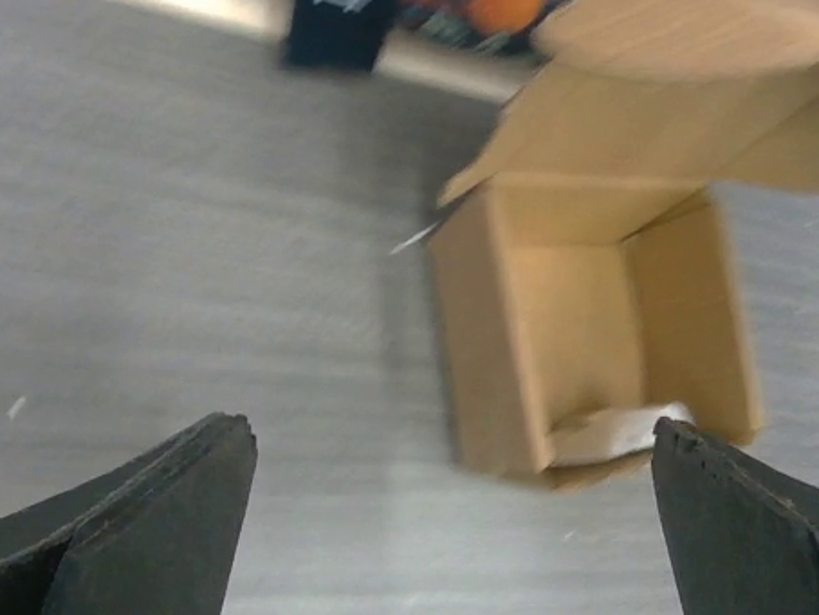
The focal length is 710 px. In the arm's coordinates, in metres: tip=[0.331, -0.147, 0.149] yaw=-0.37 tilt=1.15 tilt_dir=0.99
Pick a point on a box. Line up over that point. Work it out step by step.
Box: at (695, 73)
Where the gripper would land: (300, 466)
Error right in the image ~ 0.044 m
Error up in the image ~ 0.079 m
Image right, in the arm's axes = (cos(yaw), sin(yaw)) = (cos(-0.37), sin(-0.37)) = (0.932, -0.362)
Image up, in the arm's axes = (-sin(yaw), cos(yaw)) = (0.362, 0.932)
Move = error right * image right + error up * image up = 0.044 * (0.932, -0.362) + 0.079 * (0.362, 0.932) = (0.070, 0.058) m
Goal = tip + move = (0.331, -0.147) + (0.070, 0.058) = (0.401, -0.089) m
Length of the move = sqrt(0.070**2 + 0.058**2) = 0.091 m
Lined up before the move (within 0.02 m)? 0.091 >= 0.02, so no
